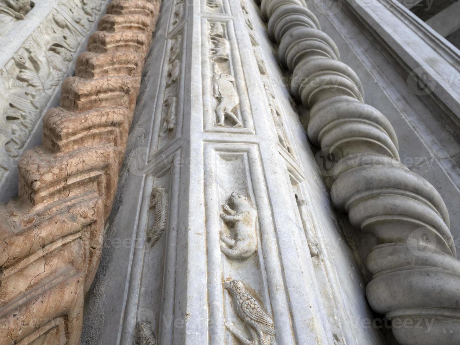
[request] How much jaw opening does the carved animal figure near (239, 228) require? No need to be exact.
[reply] 0.07 meters
[request] How much distance separates the camera from the relief of standing human figure near (225, 97)? No need to be exact.
[reply] 1.25 meters
